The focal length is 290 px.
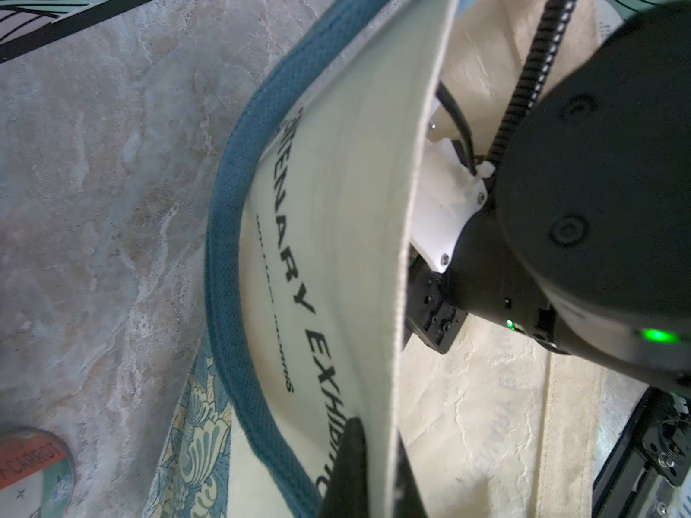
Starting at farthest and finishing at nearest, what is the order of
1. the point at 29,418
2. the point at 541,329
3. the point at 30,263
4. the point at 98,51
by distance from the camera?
1. the point at 98,51
2. the point at 30,263
3. the point at 29,418
4. the point at 541,329

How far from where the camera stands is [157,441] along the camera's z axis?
256 mm

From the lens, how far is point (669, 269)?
0.174ft

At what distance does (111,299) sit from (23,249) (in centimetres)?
8.1

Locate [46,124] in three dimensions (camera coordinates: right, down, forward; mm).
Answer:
(-277, -118, 296)

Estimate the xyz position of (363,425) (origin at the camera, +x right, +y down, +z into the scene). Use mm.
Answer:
(5, 44, 80)

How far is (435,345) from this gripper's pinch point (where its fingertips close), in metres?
0.092

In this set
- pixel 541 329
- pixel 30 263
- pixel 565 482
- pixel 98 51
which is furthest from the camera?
pixel 98 51

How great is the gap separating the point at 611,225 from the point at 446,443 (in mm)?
294

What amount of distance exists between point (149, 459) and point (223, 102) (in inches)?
12.77

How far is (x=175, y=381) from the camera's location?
0.877ft

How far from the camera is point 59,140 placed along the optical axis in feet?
0.967

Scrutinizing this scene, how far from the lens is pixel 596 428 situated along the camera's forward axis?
0.306 metres

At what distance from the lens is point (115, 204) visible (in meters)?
0.290

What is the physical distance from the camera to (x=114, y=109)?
30.8 cm

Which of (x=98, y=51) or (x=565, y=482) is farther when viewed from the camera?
(x=98, y=51)

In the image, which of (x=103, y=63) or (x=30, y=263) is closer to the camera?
(x=30, y=263)

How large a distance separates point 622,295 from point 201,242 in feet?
1.013

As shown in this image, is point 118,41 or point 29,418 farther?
point 118,41

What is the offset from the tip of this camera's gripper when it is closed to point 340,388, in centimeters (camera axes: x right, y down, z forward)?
(-0.9, -1.3, 0.0)

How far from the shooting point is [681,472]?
0.311 metres

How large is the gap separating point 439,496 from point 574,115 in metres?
0.325

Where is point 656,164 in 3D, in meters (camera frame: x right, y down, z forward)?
(0.068, -0.019, 0.059)

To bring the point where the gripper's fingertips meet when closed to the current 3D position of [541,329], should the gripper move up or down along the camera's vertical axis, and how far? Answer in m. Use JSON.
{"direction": "up", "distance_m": 0.021}

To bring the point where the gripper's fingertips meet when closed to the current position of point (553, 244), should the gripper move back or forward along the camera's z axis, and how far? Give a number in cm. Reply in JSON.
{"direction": "back", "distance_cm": 2.6}

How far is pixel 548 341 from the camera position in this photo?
0.130 meters

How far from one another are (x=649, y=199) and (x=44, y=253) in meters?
0.391
